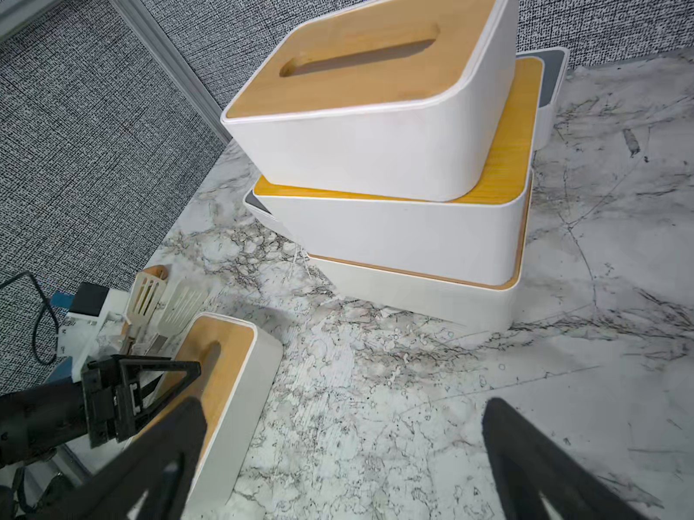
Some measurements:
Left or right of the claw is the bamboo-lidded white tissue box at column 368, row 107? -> Right for the bamboo-lidded white tissue box at column 368, row 107.
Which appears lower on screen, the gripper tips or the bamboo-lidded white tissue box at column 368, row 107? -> The gripper tips are lower in the photo.
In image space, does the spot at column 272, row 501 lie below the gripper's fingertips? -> Yes.
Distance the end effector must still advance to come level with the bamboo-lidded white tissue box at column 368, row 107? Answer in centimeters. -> I'd say 9.5cm.
